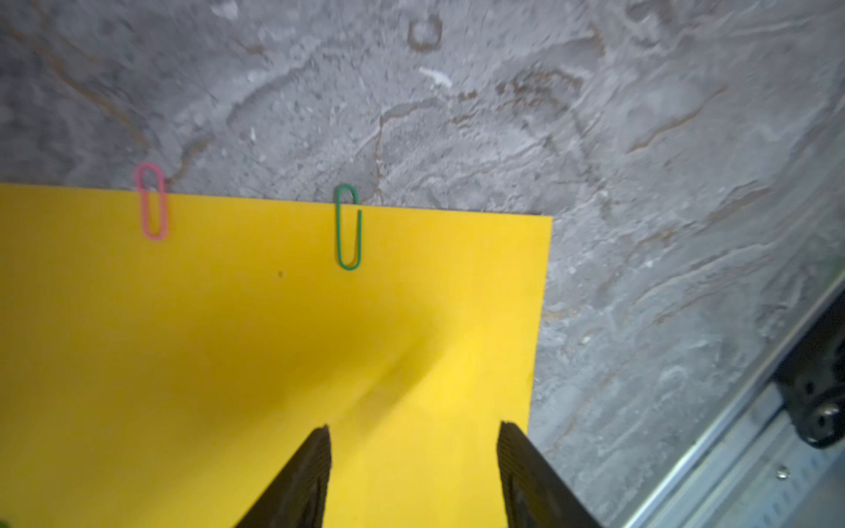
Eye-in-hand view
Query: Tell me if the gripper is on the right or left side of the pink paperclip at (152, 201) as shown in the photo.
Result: right
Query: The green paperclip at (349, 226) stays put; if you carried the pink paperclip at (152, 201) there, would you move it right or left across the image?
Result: right
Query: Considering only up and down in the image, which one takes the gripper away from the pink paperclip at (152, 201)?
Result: down
